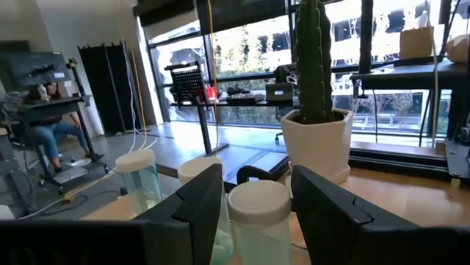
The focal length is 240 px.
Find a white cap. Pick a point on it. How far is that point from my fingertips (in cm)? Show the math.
Where the fingertips would meet: pixel (259, 176), depth ≈ 11.0 cm
White cap: pixel (258, 221), depth ≈ 9.2 cm
Ahead = object depth - fingertip depth = 9.2 - 11.0 = -1.8 cm
Right of the fingertips ≈ -0.2 cm
Down from the fingertips ≈ 1.5 cm
Distance = √(ahead² + right² + down²) = √((-1.8)² + (-0.2)² + 1.5²) = 2.4 cm
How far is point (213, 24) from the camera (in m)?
3.610
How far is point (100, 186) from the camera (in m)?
2.638
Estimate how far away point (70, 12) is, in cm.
369.0
